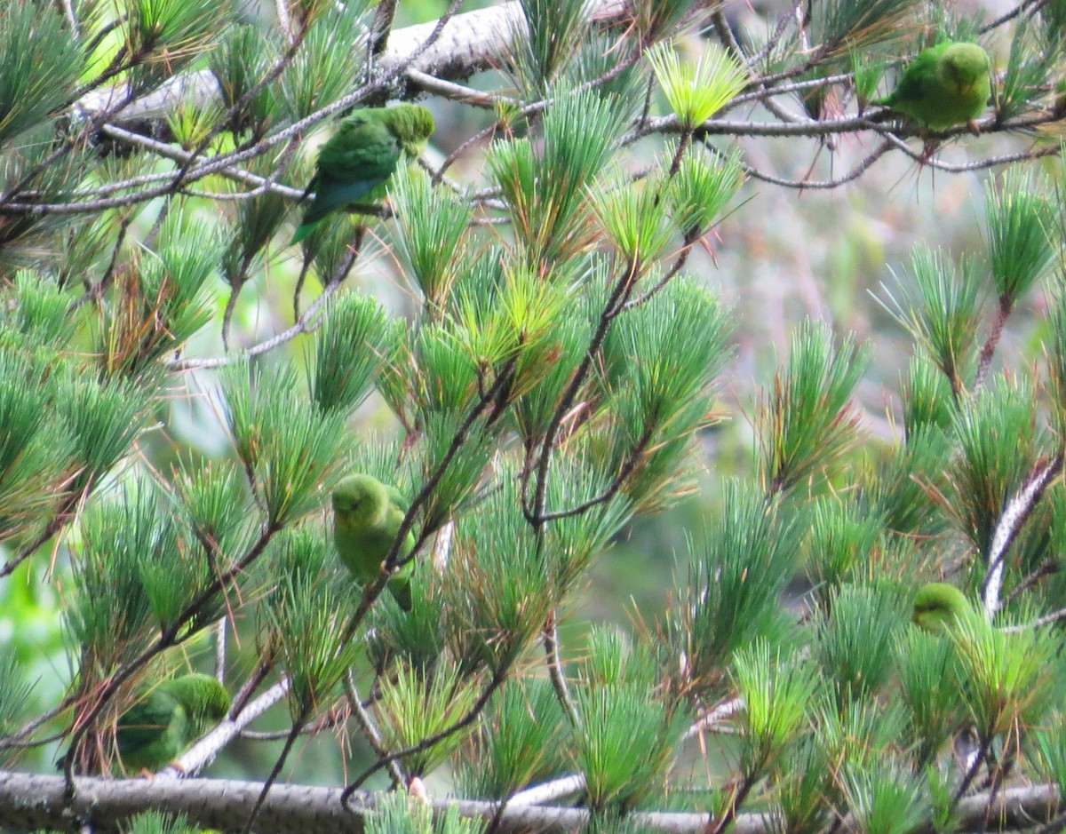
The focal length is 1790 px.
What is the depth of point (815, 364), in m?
1.291
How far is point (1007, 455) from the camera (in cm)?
125.7
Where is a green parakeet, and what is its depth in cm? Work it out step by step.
Position in the image: (169, 722)
Opposite edges: (59, 766), (222, 686)
Size in the image = sqrt((222 - 59)^2 + (766 - 686)^2) = 182 px
True size ≈ 15.0 cm
Distance = focal length * true size / size in the image = 1790 * 15.0 / 182 = 147.5 cm
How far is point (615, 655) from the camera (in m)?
1.228
